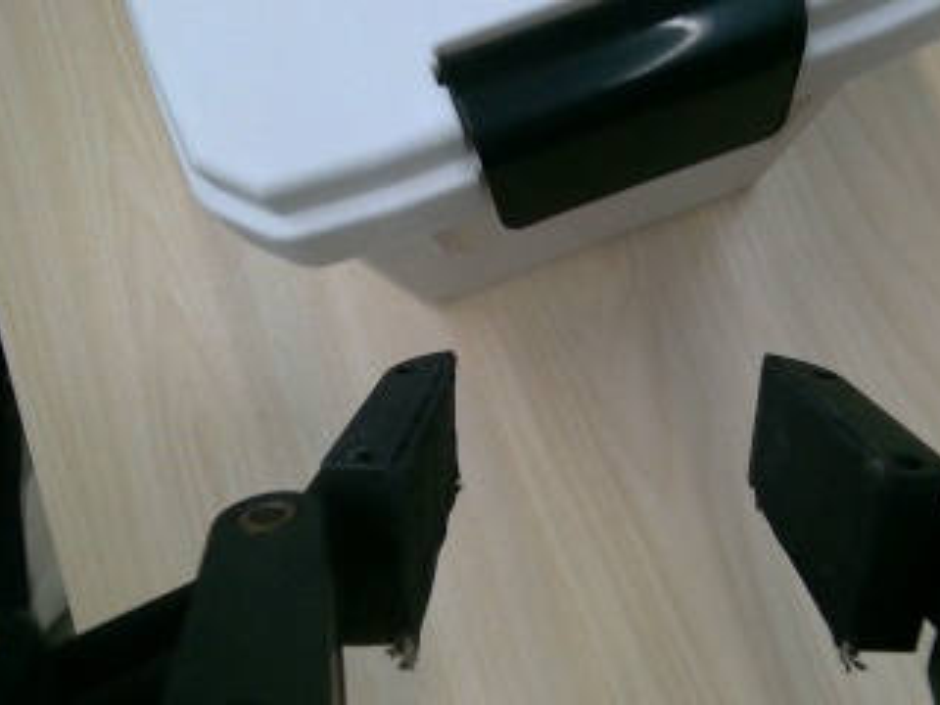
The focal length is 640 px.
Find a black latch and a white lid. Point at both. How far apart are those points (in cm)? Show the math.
Black latch: pixel (635, 86), depth ≈ 11.8 cm
White lid: pixel (330, 160), depth ≈ 11.7 cm
Difference across the image ≈ 5.8 cm
Depth difference = 11.8 - 11.7 = 0.1 cm
Distance = √(difference across the image² + depth difference²) = √(5.8² + 0.1²) = 5.8 cm
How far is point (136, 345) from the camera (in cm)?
26.2
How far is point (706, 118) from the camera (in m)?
0.13
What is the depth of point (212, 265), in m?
0.27
